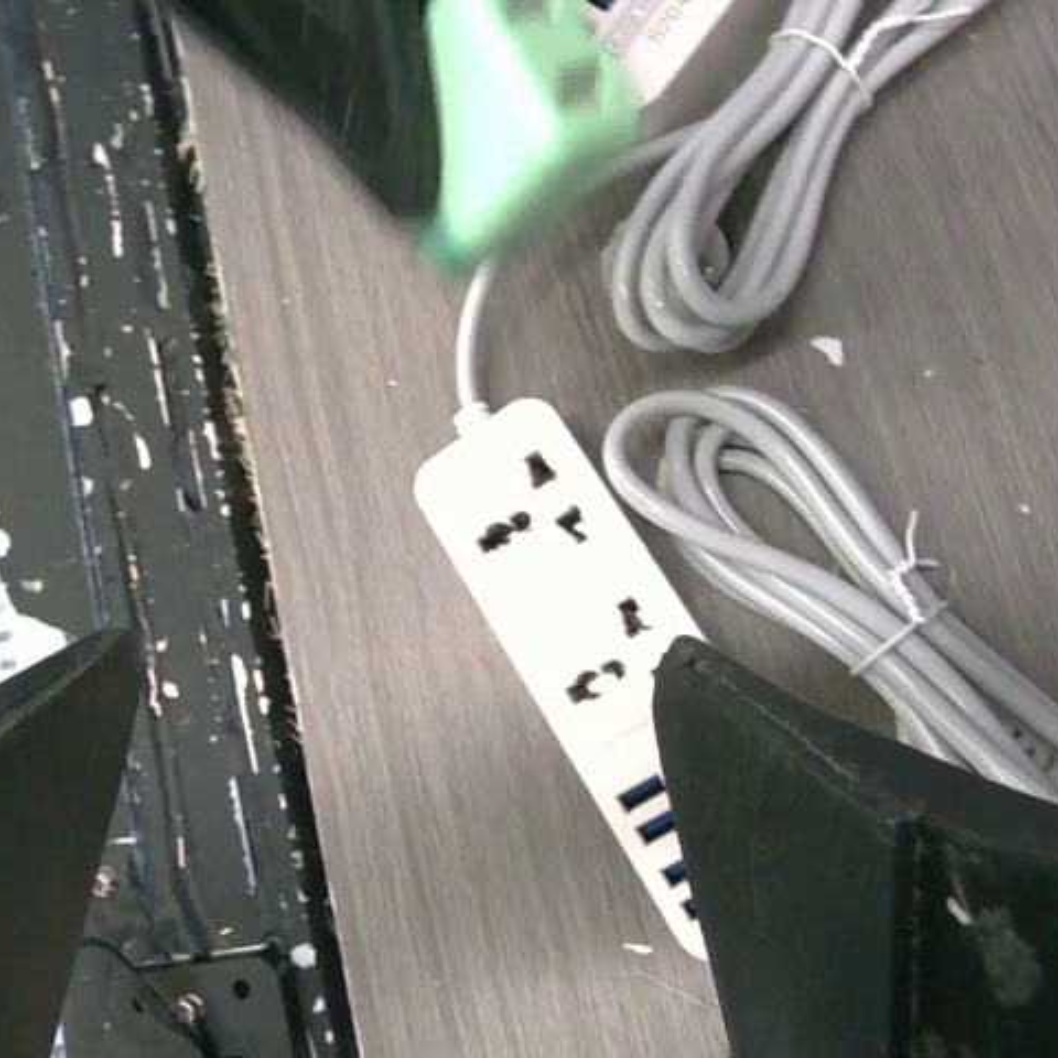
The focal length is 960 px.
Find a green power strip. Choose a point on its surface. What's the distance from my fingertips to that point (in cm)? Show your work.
Where the fingertips would meet: at (387, 656), depth ≈ 14.9 cm
Green power strip: at (538, 104), depth ≈ 15.7 cm
Ahead = object depth - fingertip depth = 15.7 - 14.9 = 0.8 cm
Right of the fingertips ≈ 2.5 cm
Down from the fingertips ≈ -9.0 cm
Distance = √(ahead² + right² + down²) = √(0.8² + 2.5² + (-9.0)²) = 9.4 cm
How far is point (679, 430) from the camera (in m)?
0.27
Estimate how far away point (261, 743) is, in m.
0.33
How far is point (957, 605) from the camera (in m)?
0.26
